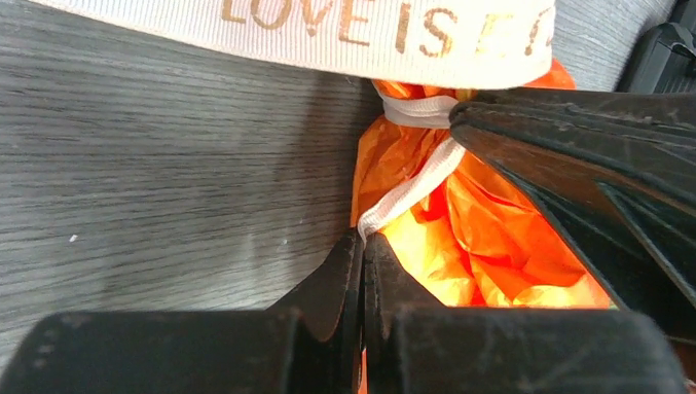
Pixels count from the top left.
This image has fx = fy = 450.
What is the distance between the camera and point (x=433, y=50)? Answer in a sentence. Point (x=433, y=50) lies at roughly 9.5cm from the camera.
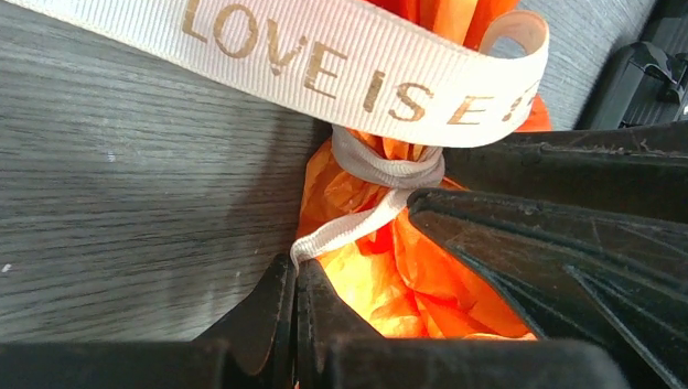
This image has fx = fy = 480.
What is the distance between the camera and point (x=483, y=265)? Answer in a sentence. Point (x=483, y=265) lies at roughly 12.3cm from the camera.
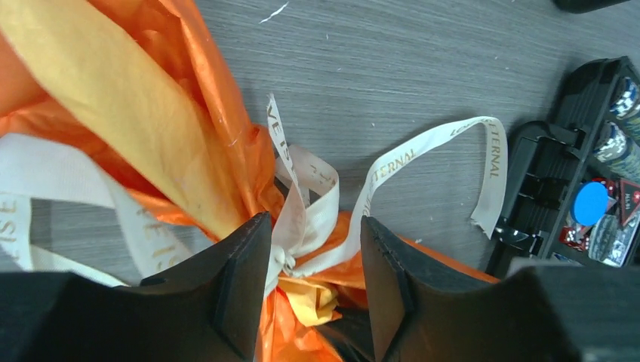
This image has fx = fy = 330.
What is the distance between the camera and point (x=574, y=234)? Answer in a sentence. Point (x=574, y=234) lies at roughly 35.9cm from the camera.
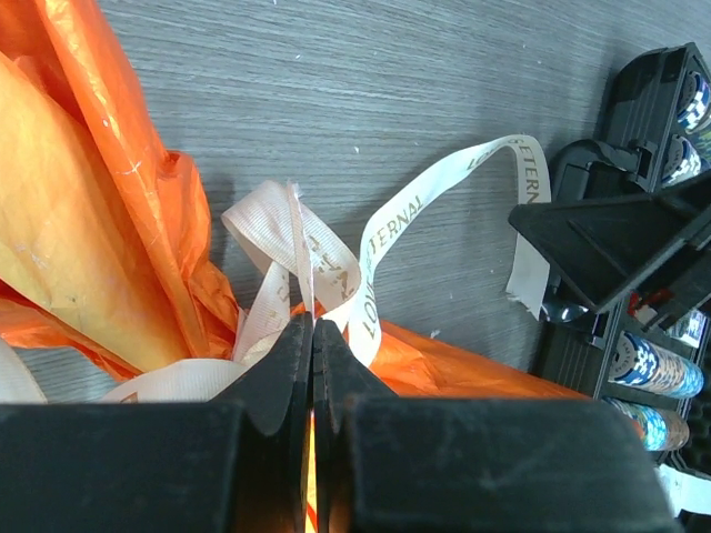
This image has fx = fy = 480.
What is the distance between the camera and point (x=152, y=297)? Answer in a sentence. Point (x=152, y=297) lies at roughly 14.2cm from the camera.
